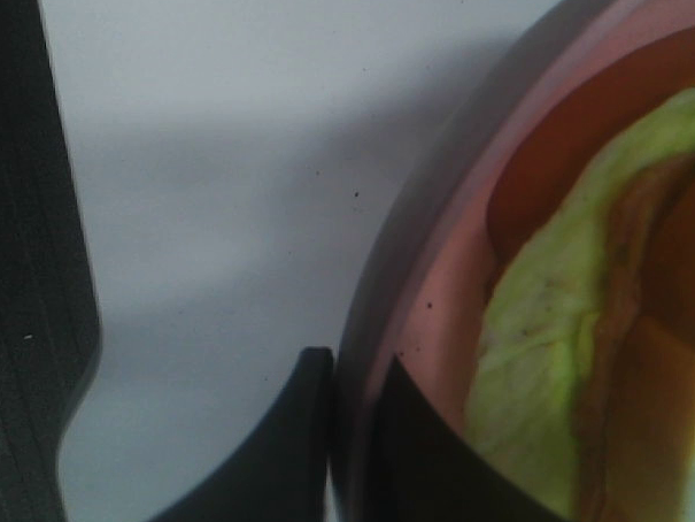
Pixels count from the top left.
How far off is point x=295, y=48 from whoever took this picture (centimeters)? -> 20.0
How far off is point x=217, y=78 from whoever took this picture (centimeters)? -> 19.5
How far off is point x=423, y=110 from whoever took this picture (centimeters)? -> 22.6
How far off is point x=253, y=158 from whoever took this picture (centimeters)? -> 20.9
How far off is point x=468, y=340 from whoever took this picture (centimeters)? -> 12.2
How far off is point x=2, y=73 from whoever took this picture (centimeters)? -> 17.4
Tell me the distance from the viewpoint to point x=309, y=389. (Unit: centimeters) -> 9.6
